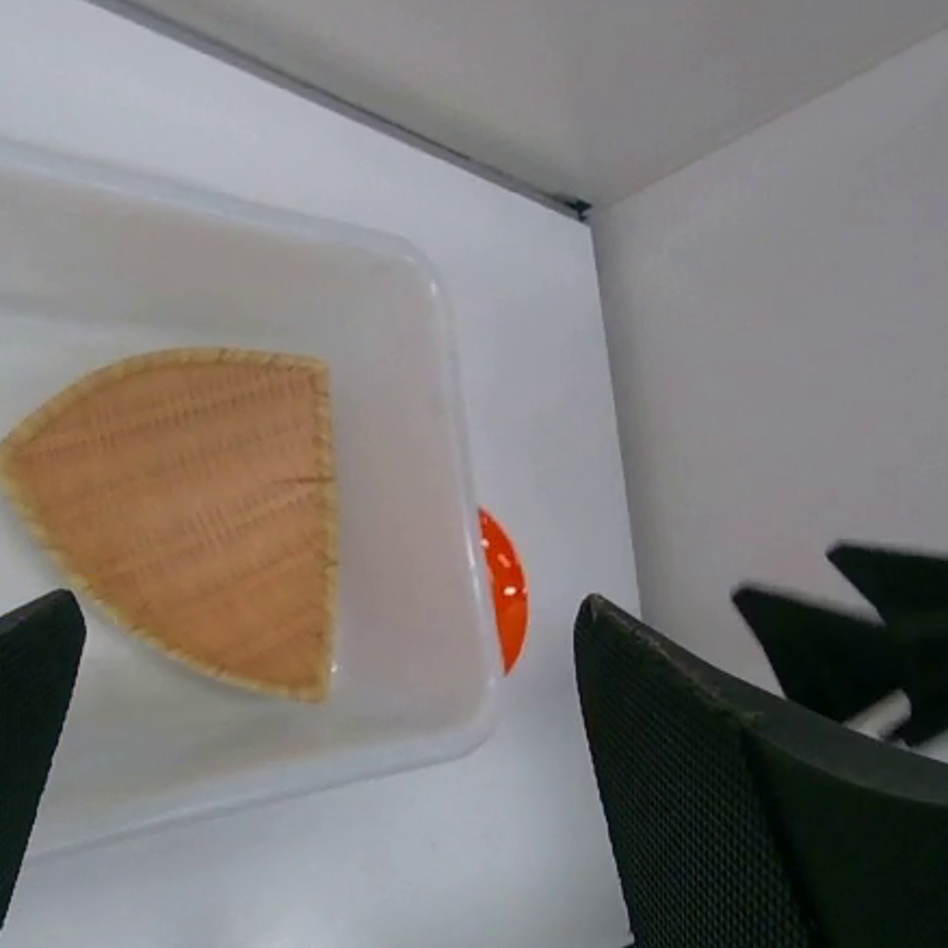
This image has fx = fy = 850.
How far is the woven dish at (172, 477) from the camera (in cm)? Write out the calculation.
Real span ≈ 18.0 cm
Opposite edges: (165, 351), (165, 650)
Span in pixels = 650 - 351 = 299 px
Depth = focal length × real span / span in pixels = 850 × 18.0 / 299 = 51.2 cm
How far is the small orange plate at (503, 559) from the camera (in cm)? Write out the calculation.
Real span ≈ 10.7 cm
Opposite edges: (496, 522), (520, 651)
Span in pixels = √((520 - 496)² + (651 - 522)²) = 131 px
Depth = focal length × real span / span in pixels = 850 × 10.7 / 131 = 69.4 cm
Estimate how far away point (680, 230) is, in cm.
85.1
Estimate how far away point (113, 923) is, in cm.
45.9
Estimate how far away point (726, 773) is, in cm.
8.6
